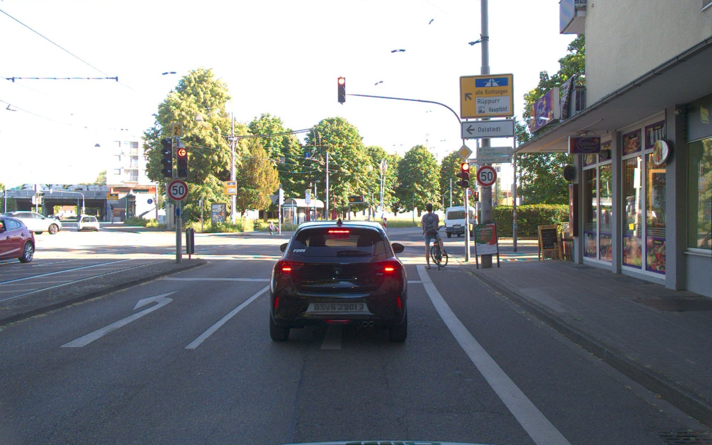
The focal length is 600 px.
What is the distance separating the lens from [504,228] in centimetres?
3689

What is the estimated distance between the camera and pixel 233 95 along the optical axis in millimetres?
61744

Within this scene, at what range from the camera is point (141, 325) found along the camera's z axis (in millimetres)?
8275

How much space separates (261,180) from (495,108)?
47252 mm

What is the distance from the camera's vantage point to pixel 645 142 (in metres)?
12.4

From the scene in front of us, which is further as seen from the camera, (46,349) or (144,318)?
(144,318)

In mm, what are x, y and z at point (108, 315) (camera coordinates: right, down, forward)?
(-3866, 1402, 9135)

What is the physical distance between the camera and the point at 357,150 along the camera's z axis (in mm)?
76505

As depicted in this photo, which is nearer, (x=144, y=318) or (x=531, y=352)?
(x=531, y=352)

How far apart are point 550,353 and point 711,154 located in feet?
20.1

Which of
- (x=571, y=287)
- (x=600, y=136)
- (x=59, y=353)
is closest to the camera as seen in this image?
(x=59, y=353)

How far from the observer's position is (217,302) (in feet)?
34.8

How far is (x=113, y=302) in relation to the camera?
10431 mm

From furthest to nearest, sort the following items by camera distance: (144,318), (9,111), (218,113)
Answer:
1. (218,113)
2. (9,111)
3. (144,318)

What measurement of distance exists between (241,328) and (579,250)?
11.8 m

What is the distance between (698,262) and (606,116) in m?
3.27

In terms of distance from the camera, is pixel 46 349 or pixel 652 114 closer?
pixel 46 349

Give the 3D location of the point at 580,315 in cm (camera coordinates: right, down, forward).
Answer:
(313, 131, 855)

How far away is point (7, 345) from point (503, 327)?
6331 millimetres

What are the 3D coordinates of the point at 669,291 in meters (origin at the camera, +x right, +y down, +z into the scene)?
(5.31, 1.19, 10.36)

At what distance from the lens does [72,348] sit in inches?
272

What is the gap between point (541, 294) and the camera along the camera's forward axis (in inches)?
421

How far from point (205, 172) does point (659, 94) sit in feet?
180
